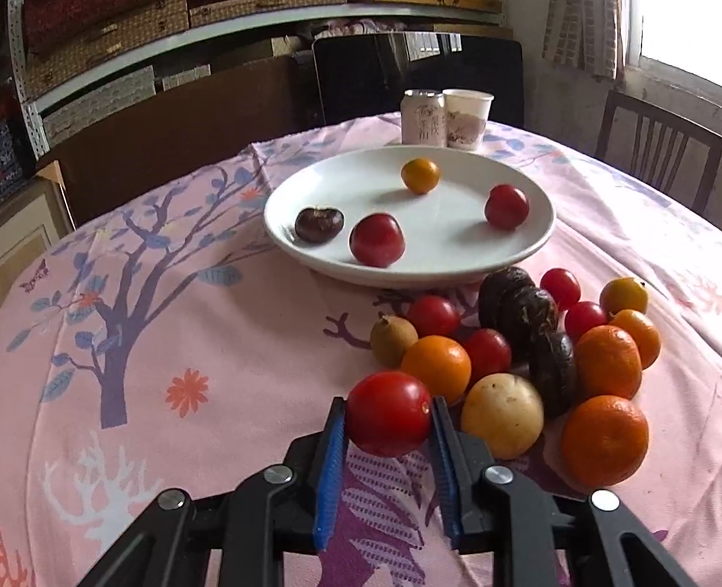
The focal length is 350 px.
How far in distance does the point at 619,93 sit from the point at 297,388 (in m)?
1.030

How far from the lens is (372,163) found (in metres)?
0.398

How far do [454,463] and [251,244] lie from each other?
29.2cm

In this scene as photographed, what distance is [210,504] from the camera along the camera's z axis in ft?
0.233

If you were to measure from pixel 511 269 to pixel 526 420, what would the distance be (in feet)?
0.326

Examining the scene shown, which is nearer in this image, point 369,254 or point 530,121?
point 369,254

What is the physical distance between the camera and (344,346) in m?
0.219

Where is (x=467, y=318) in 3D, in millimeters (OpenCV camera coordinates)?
(71, 16, 228)

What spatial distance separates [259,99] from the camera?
985 millimetres

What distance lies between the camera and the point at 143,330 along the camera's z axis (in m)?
0.246

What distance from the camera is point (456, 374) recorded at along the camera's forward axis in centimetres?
16.4

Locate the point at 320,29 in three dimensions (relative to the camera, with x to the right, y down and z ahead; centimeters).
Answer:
(-16.6, -97.0, 102.9)

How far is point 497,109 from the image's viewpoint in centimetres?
131.8

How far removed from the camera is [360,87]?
3.433 ft

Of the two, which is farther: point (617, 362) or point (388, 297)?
point (388, 297)

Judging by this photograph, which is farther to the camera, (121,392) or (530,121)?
(530,121)

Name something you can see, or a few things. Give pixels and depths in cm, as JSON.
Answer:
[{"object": "red tomato", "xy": [389, 412], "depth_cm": 10.5}]

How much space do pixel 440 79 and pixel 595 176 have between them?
3.320 ft
